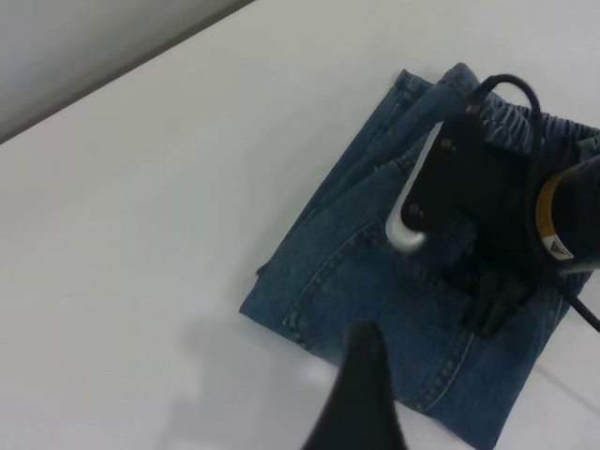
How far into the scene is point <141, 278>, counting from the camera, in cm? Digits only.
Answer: 43
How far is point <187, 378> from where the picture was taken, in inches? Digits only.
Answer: 16
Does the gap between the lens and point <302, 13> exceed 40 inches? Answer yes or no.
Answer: No.
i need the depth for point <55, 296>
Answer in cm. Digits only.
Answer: 42
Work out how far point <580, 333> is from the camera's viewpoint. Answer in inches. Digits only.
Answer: 17
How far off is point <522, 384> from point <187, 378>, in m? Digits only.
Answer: 0.24
